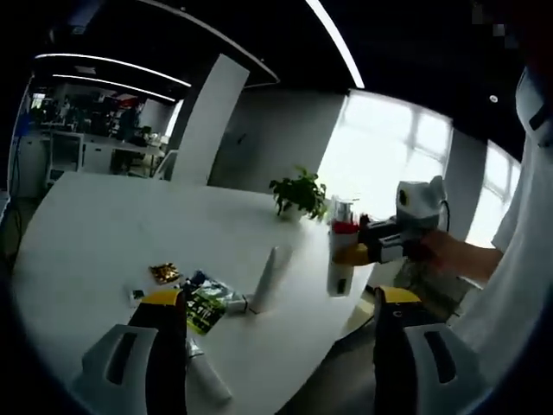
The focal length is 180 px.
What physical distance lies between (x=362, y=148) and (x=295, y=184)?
1.811 metres

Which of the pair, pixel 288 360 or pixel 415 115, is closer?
pixel 288 360

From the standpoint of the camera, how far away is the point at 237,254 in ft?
1.856

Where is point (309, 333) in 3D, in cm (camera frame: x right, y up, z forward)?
(6.4, -27.8, 33.3)

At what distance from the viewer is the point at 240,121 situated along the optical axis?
11.792 ft

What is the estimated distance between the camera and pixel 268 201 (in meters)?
1.564

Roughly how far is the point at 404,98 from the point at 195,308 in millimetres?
3139

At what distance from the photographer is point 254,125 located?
3393mm

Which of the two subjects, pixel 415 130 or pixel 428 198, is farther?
pixel 415 130

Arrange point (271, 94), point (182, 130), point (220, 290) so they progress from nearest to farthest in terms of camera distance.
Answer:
point (220, 290)
point (182, 130)
point (271, 94)

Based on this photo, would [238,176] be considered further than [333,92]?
Yes

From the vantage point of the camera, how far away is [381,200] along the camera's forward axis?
7.423 ft

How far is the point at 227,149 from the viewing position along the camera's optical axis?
12.253ft

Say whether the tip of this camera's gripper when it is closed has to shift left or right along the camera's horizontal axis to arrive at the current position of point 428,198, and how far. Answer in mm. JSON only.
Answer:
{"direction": "right", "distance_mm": 213}

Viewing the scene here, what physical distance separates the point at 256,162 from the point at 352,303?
314.8cm

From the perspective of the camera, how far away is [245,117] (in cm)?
353.0

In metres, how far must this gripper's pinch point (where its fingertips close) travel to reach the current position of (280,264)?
0.181

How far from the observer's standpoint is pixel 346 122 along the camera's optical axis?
98.49 inches

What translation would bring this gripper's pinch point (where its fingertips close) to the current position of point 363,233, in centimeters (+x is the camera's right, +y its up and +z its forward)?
(13.9, 0.8, 15.5)

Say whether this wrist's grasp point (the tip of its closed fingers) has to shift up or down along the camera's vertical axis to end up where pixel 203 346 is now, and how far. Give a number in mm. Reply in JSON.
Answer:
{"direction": "down", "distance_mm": 180}

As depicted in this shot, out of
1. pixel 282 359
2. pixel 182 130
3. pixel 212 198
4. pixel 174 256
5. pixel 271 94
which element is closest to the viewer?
pixel 282 359

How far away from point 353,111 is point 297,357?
3018 millimetres

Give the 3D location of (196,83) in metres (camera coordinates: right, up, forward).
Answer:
(-1.431, 2.111, 2.352)

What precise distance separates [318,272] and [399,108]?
8.970 ft

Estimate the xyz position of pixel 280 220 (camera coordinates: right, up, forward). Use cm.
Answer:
(-0.2, -7.8, 115.0)

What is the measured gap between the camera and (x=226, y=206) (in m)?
1.009

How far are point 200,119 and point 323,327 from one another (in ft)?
9.986
